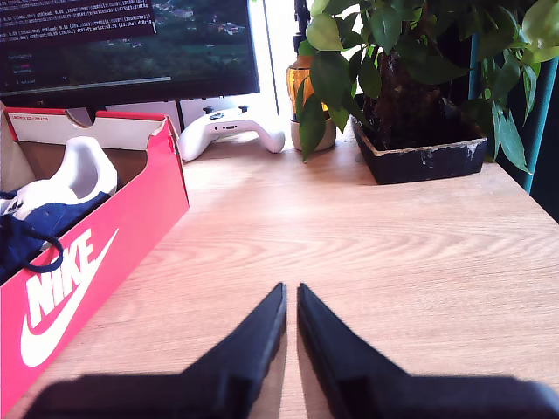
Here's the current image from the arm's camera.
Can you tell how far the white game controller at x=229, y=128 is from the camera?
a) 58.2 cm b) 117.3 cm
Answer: a
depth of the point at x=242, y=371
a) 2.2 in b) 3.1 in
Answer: b
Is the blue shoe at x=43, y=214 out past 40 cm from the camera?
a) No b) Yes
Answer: a
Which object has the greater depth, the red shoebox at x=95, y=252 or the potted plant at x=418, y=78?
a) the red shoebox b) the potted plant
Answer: b
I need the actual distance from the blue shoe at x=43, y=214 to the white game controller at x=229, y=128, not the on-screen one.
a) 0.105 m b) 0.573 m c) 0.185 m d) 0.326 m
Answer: d
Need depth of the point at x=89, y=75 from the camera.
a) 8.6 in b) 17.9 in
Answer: b
